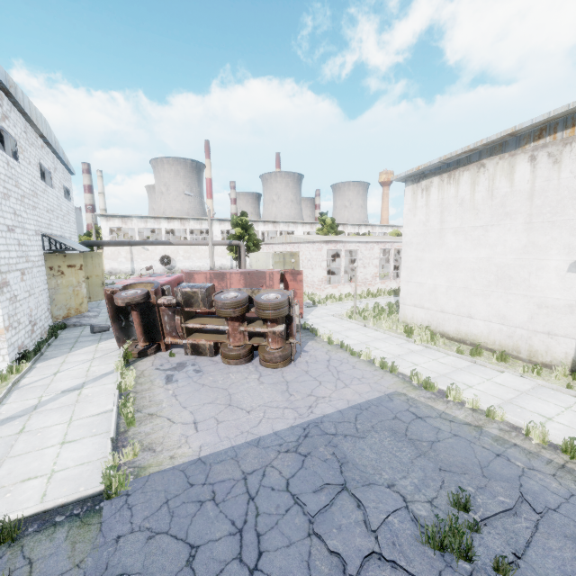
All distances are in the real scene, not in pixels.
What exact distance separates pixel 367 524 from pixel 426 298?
473 inches

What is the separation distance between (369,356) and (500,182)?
8.63 metres

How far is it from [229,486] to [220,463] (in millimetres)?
687

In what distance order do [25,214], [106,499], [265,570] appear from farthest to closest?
[25,214], [106,499], [265,570]

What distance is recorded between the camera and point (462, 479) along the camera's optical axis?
18.2ft

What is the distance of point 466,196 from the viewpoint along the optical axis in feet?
41.2

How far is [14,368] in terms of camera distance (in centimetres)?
1041

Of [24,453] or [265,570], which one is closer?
[265,570]

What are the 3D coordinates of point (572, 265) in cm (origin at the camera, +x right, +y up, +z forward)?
(959, 77, 970)

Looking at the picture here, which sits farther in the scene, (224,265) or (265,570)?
(224,265)

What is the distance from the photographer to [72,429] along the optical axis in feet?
23.7

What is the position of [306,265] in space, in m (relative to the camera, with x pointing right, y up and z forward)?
(1.73, 2.06, 26.94)

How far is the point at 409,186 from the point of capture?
15.1 m

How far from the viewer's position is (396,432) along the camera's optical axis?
6992 millimetres

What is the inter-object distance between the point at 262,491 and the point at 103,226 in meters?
51.1

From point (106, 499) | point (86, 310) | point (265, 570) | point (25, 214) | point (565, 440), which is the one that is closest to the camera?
point (265, 570)

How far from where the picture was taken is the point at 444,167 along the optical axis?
43.8 ft

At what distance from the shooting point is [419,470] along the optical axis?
18.9 feet

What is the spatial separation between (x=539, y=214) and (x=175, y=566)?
14030 millimetres

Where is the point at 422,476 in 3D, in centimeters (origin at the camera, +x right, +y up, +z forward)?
(263, -368, 562)

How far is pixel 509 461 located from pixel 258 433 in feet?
17.9

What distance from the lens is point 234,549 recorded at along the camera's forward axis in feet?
14.2

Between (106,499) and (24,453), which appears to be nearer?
(106,499)
